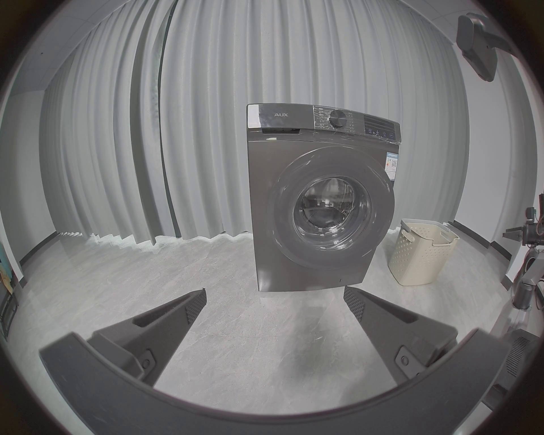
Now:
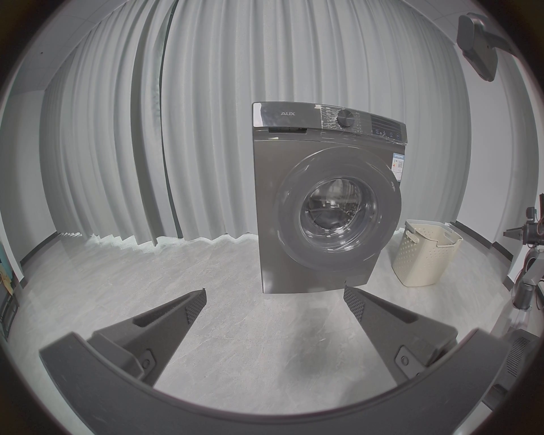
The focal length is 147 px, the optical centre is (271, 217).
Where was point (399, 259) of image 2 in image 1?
[395, 258]
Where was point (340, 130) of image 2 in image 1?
[333, 130]
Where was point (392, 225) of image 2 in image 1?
[386, 224]
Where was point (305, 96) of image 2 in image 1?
[301, 96]
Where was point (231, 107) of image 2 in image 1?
[229, 108]
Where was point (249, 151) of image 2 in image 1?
[246, 152]
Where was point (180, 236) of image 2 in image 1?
[178, 235]
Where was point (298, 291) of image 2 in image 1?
[294, 290]
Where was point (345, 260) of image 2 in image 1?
[339, 259]
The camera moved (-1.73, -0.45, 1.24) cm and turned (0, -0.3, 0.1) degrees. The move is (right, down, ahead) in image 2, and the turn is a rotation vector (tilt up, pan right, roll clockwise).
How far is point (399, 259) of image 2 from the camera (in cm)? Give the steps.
Same point in image 1: (395, 258)
Lens distortion: too large to triangulate
Depth by eye: about 74.0 cm
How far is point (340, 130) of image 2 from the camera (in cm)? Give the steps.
Same point in image 1: (333, 130)
Lens distortion: too large to triangulate
Depth by eye: about 40.2 cm
